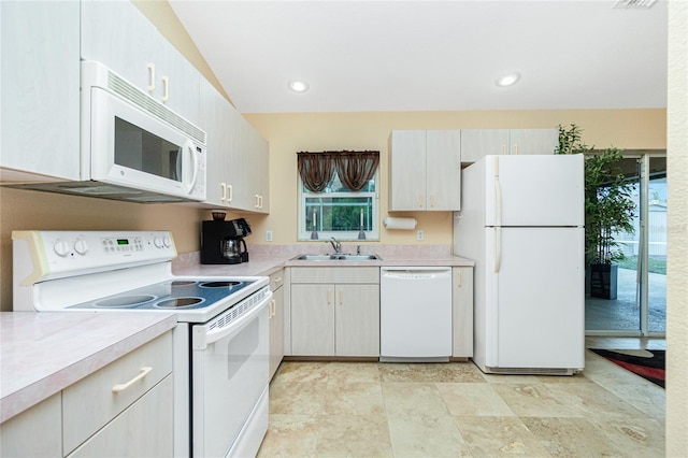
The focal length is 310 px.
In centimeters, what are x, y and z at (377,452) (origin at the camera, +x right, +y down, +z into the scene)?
(18, 120, 166)

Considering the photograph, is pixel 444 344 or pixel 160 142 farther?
pixel 444 344

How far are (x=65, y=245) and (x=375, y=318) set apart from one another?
217 cm

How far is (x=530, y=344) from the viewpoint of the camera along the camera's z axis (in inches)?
97.3

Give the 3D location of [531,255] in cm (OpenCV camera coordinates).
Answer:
(149, 21, 246)

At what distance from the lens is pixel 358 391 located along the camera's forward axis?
2.25 meters

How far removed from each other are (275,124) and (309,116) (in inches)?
14.6

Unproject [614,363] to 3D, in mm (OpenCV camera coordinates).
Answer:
(2380, 1188, 2725)

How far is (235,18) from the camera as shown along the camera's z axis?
7.78ft

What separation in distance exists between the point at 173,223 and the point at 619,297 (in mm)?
4530

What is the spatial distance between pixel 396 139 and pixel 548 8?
144 cm

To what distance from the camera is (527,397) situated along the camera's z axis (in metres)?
2.19

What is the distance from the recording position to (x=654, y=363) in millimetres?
2721

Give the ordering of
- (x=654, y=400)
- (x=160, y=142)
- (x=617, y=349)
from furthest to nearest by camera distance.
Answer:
(x=617, y=349) → (x=654, y=400) → (x=160, y=142)

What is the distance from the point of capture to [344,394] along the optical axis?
7.29 feet

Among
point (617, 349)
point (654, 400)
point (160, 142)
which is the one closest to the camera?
point (160, 142)

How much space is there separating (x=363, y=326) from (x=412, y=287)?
545 mm

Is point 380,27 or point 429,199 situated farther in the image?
point 429,199

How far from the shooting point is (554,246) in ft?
8.07

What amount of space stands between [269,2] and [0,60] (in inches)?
76.3

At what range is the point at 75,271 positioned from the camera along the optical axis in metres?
1.21

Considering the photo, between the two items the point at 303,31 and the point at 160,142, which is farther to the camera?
the point at 303,31

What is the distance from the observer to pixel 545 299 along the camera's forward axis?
2.46 metres
